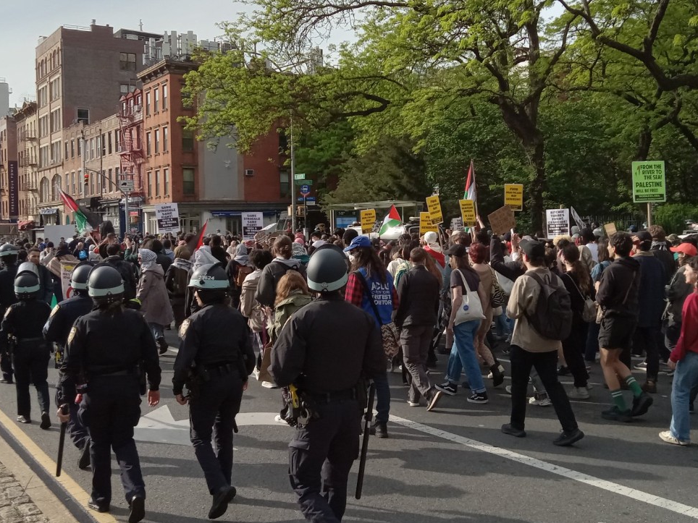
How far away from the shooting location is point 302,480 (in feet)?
14.7

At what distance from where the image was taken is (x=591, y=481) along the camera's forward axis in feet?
19.9

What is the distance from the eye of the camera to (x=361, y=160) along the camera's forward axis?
150 feet

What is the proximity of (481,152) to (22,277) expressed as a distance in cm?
3379

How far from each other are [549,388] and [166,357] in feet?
22.8

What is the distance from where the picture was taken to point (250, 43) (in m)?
25.0

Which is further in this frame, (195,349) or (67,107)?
(67,107)

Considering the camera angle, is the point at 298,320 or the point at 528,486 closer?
the point at 298,320

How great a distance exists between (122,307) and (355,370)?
1953 millimetres

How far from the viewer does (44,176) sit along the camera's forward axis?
78649 mm

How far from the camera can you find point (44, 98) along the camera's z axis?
7818 cm

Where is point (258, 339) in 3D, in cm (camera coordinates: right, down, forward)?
(-132, 113, 1132)

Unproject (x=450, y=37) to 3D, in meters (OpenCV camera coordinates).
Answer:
(2.75, -6.06, 20.72)

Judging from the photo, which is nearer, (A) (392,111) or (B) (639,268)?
(B) (639,268)

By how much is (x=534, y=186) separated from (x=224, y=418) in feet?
59.8

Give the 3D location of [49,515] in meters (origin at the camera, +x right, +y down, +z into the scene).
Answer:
(-2.08, 1.77, 5.50)

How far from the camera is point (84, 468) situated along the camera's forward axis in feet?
21.8

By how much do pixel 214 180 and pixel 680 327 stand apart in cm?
5203

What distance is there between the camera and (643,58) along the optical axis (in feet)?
62.6

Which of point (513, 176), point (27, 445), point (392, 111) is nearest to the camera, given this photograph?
point (27, 445)

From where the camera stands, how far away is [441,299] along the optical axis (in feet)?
34.8

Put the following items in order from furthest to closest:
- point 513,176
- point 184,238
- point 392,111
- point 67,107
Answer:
point 67,107
point 513,176
point 392,111
point 184,238

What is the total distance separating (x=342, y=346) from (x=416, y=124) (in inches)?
773
